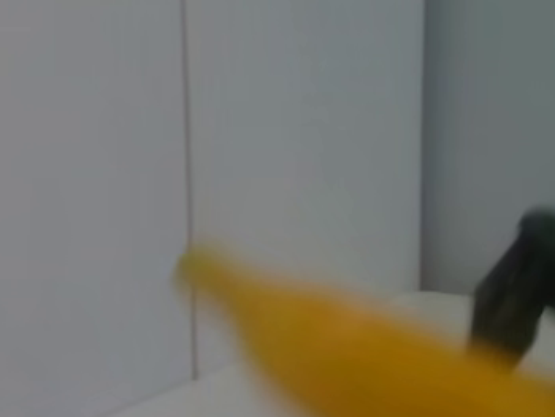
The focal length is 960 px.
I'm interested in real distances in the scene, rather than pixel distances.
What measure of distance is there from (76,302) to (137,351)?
0.229 feet

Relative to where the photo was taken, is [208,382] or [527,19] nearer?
[208,382]

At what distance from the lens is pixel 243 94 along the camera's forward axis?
709 mm

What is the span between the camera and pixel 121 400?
643 millimetres

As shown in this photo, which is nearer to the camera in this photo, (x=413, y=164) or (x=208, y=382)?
(x=208, y=382)

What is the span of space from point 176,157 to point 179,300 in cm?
10.1

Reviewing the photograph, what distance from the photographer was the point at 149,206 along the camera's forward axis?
64.2 centimetres

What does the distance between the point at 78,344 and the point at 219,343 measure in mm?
143

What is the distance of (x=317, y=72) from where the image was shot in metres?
0.79

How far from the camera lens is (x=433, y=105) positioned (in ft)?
3.12

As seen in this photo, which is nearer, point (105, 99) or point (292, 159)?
point (105, 99)

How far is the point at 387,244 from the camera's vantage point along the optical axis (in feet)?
3.00

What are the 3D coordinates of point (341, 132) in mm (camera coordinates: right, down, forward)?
(55, -65, 825)

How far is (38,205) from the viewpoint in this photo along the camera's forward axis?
0.57m

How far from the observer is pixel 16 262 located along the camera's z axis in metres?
0.56

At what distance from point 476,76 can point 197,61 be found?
356 mm

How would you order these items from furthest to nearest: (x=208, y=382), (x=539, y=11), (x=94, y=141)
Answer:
(x=539, y=11)
(x=208, y=382)
(x=94, y=141)

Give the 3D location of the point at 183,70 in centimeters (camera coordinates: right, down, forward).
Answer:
(-6.3, -9.3, 65.4)

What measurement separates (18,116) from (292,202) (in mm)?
281

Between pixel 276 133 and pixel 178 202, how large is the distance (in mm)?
119

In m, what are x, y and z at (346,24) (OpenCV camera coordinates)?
(0.057, -0.152, 0.812)

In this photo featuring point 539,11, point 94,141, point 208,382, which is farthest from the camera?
point 539,11

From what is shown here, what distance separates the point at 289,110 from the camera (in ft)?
2.49
